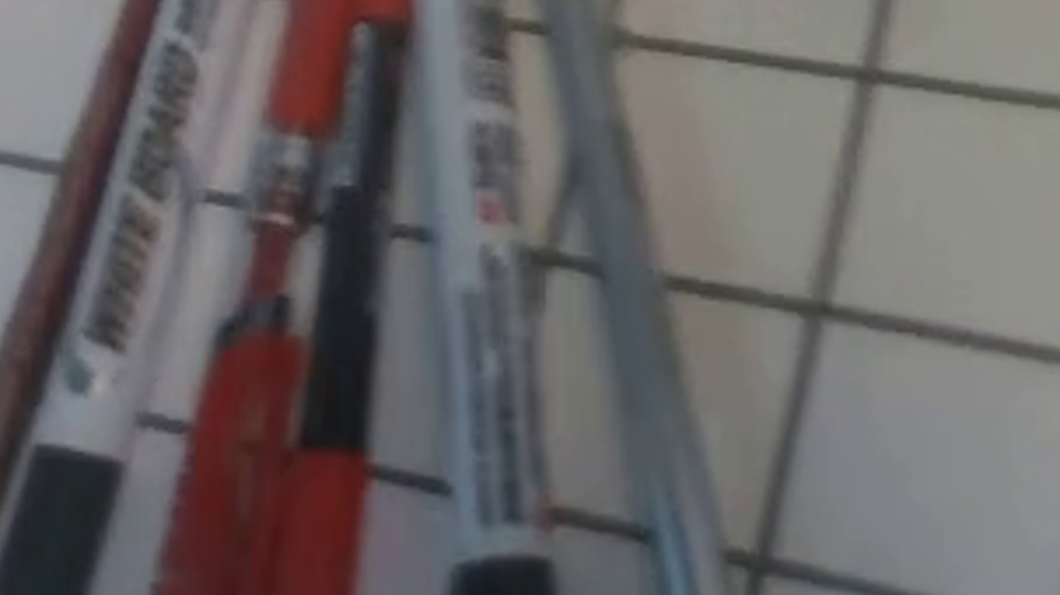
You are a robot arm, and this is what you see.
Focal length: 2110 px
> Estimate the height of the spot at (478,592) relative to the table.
0.017 metres.
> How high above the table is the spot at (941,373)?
0.000 metres.
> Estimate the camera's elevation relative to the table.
0.307 metres.
